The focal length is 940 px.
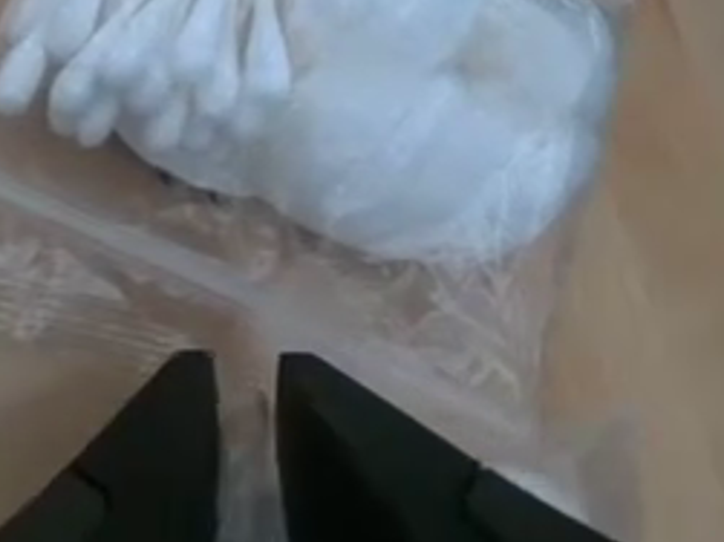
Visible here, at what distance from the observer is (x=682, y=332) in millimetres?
199

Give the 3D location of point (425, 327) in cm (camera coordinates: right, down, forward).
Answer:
(0.8, 0.8, 14.4)

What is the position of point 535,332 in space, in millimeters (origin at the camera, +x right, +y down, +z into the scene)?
(27, 10, 163)

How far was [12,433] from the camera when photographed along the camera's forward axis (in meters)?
0.102

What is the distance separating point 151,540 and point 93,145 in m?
0.063

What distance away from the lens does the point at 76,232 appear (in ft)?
0.360

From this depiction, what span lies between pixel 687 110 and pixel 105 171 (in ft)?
0.480

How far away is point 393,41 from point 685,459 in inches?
4.33

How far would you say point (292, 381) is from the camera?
0.318 ft

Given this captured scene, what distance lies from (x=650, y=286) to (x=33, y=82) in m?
0.133

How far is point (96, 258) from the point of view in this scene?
111mm

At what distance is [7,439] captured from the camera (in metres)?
0.102

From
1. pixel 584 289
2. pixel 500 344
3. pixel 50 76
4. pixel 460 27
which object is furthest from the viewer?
pixel 584 289

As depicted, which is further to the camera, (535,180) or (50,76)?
(535,180)

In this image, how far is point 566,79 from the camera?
0.463ft

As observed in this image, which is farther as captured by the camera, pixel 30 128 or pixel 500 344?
pixel 500 344

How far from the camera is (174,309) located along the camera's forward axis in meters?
0.118

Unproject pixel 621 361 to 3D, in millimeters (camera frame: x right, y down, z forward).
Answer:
(46, 16, 185)

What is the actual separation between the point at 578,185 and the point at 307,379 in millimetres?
65

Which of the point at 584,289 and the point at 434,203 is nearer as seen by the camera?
the point at 434,203

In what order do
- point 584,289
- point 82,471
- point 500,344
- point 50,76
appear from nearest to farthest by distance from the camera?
1. point 82,471
2. point 50,76
3. point 500,344
4. point 584,289

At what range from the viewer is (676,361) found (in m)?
0.197

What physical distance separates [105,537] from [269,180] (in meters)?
0.064
